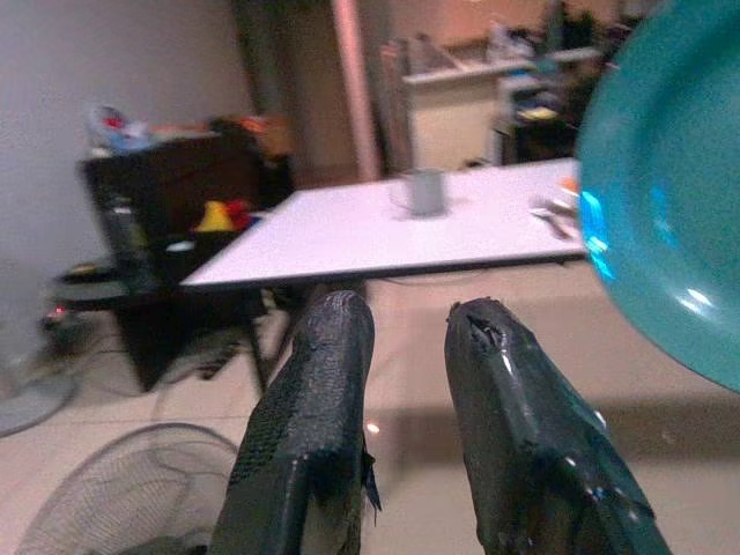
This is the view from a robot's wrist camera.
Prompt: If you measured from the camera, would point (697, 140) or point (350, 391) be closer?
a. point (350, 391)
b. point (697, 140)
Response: a

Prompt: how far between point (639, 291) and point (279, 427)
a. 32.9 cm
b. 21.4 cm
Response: b

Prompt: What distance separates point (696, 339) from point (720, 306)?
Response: 1.9 cm

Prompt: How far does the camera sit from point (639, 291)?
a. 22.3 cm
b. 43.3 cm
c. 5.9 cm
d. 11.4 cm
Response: a

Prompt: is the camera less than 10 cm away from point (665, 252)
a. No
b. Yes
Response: a

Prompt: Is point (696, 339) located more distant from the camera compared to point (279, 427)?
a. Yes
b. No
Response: a

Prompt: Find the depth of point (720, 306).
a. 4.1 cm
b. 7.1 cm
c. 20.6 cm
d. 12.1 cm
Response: c

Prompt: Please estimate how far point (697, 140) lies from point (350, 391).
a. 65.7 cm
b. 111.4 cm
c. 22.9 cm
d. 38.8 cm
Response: c

